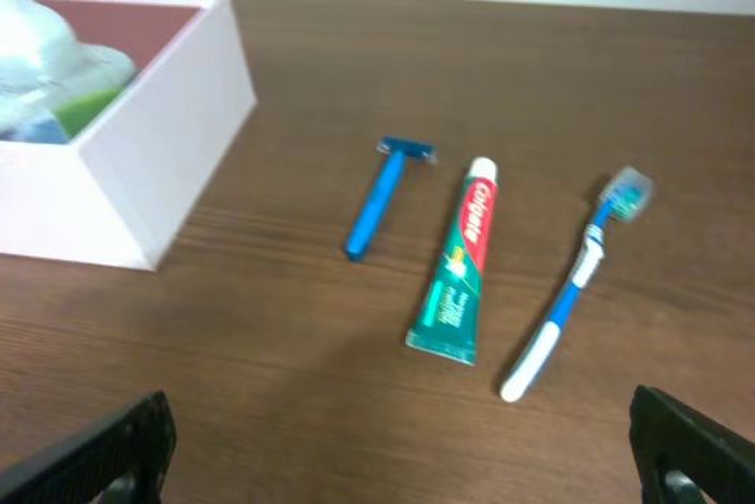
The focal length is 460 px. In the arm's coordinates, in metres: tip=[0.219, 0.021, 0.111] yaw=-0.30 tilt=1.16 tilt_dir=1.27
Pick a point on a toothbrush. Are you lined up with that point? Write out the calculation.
Toothbrush: pixel (625, 195)
Going straight down, the gripper lands: below the image
Offset right in the image ~ 0.152 m
Offset up in the image ~ 0.186 m
Image right, in the arm's axes = (cos(yaw), sin(yaw)) = (cos(-0.30), sin(-0.30)) = (0.955, -0.296)
Image up, in the arm's axes = (-sin(yaw), cos(yaw)) = (0.296, 0.955)
Move = offset right * image right + offset up * image up = 0.152 * (0.955, -0.296) + 0.186 * (0.296, 0.955) = (0.200, 0.133) m
Target = tip + move = (0.219, 0.021) + (0.200, 0.133) = (0.419, 0.154) m
Distance to move = sqrt(0.200**2 + 0.133**2) = 0.240 m
Lined up (within 0.02 m)? 0.240 >= 0.02, so no
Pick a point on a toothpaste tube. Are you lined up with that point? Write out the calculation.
Toothpaste tube: pixel (442, 333)
Going straight down, the gripper lands: below the image
Offset right in the image ~ 0.026 m
Offset up in the image ~ 0.086 m
Image right, in the arm's axes = (cos(yaw), sin(yaw)) = (cos(-0.30), sin(-0.30)) = (0.955, -0.296)
Image up, in the arm's axes = (-sin(yaw), cos(yaw)) = (0.296, 0.955)
Move = offset right * image right + offset up * image up = 0.026 * (0.955, -0.296) + 0.086 * (0.296, 0.955) = (0.050, 0.074) m
Target = tip + move = (0.219, 0.021) + (0.050, 0.074) = (0.269, 0.095) m
Distance to move = sqrt(0.050**2 + 0.074**2) = 0.089 m
Lined up (within 0.02 m)? 0.089 >= 0.02, so no
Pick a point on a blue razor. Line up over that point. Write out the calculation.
Blue razor: pixel (401, 149)
Going straight down, the gripper lands: below the image
Offset right in the image ~ 0.006 m
Offset up in the image ~ 0.244 m
Image right, in the arm's axes = (cos(yaw), sin(yaw)) = (cos(-0.30), sin(-0.30)) = (0.955, -0.296)
Image up, in the arm's axes = (-sin(yaw), cos(yaw)) = (0.296, 0.955)
Move = offset right * image right + offset up * image up = 0.006 * (0.955, -0.296) + 0.244 * (0.296, 0.955) = (0.078, 0.231) m
Target = tip + move = (0.219, 0.021) + (0.078, 0.231) = (0.297, 0.252) m
Distance to move = sqrt(0.078**2 + 0.231**2) = 0.244 m
Lined up to begin with (within 0.02 m)? 0.244 >= 0.02, so no
